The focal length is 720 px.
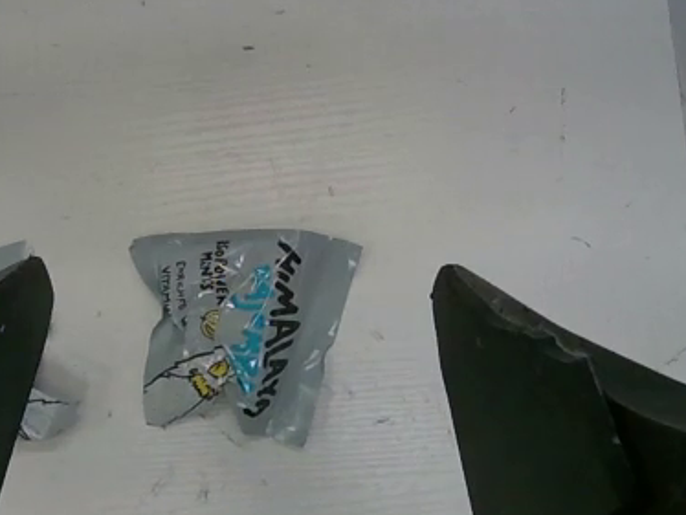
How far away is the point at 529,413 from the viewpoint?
0.102 m

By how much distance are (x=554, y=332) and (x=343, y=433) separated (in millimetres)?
224

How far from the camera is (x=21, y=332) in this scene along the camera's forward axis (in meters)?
0.130

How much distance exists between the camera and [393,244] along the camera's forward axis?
321mm

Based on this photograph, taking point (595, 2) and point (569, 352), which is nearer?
point (569, 352)

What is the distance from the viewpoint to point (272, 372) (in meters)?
0.301

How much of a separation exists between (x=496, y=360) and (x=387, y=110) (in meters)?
0.220

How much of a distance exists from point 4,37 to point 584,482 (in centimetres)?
30.7

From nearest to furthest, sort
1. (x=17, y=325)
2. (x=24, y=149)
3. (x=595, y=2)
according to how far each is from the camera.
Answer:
(x=17, y=325), (x=24, y=149), (x=595, y=2)

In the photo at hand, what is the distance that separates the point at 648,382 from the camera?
9.2 cm

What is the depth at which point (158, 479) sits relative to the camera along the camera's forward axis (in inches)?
12.35

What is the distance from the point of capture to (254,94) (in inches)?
12.36

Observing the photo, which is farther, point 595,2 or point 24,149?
point 595,2

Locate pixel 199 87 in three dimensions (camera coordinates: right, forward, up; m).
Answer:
(-0.064, 0.311, 0.076)

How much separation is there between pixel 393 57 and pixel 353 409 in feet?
0.514

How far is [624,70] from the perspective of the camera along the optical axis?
33.0 centimetres

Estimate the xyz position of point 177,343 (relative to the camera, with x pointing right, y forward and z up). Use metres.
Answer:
(-0.071, 0.303, -0.036)

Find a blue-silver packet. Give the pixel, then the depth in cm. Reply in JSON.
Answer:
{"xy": [243, 334], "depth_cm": 29.5}
